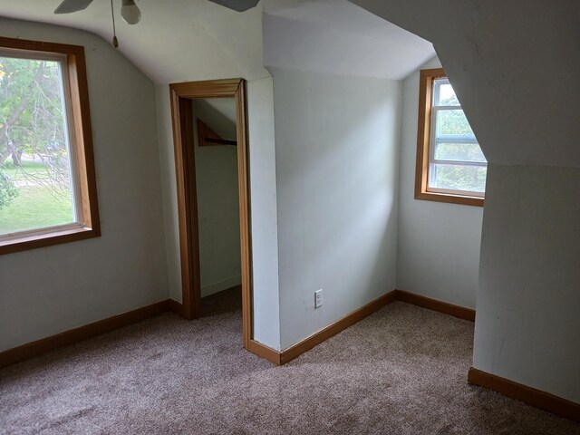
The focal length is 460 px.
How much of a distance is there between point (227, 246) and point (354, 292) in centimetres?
129

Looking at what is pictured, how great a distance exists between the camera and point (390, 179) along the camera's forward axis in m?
3.58

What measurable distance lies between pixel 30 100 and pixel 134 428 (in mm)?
2056

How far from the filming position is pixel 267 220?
273cm

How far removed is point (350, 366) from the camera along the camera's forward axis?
280 cm

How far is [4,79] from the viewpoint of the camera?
2.73 meters

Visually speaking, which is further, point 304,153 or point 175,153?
point 175,153

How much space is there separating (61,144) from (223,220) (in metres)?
1.44

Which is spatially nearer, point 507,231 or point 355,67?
point 507,231

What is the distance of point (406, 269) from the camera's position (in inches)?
149

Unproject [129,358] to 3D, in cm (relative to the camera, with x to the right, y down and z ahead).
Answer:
(-103, 91, 294)

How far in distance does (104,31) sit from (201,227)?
1635 millimetres

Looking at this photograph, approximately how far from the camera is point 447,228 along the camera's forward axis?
3461 millimetres

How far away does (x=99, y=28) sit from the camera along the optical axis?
2.81m

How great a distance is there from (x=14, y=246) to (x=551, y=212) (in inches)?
119

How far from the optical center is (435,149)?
3.48 m

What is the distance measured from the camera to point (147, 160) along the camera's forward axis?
340 centimetres

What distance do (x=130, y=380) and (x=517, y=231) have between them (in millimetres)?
2309

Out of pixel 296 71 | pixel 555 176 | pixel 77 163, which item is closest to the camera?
pixel 555 176

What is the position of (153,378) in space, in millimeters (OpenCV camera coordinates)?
(-807, 952, 2705)

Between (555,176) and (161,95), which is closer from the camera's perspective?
(555,176)

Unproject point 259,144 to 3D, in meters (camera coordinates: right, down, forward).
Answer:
(-0.18, -0.43, 2.67)

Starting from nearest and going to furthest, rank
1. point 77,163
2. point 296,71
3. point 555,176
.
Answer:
1. point 555,176
2. point 296,71
3. point 77,163
